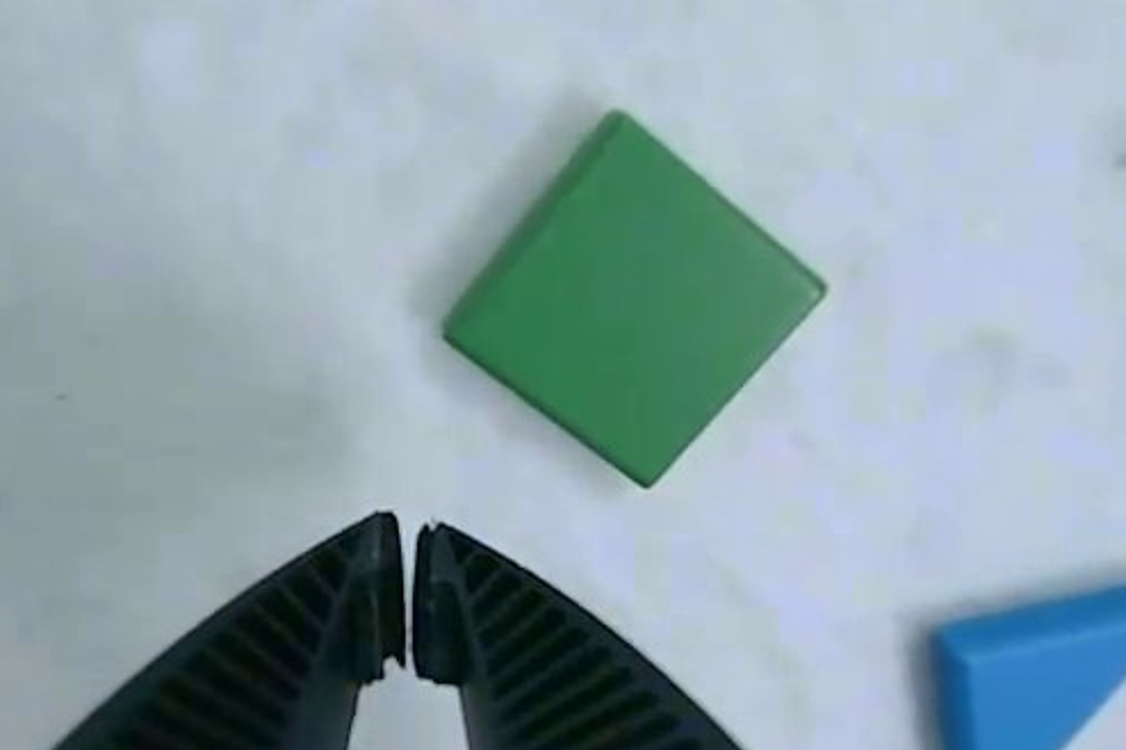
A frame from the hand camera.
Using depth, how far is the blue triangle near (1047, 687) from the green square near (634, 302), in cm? About 8.7 centimetres, straight-line.
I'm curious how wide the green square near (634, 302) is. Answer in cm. Probably around 3.7 centimetres.
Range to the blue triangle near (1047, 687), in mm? About 154 millimetres from the camera.
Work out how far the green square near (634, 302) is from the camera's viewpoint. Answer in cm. 13.5 centimetres.
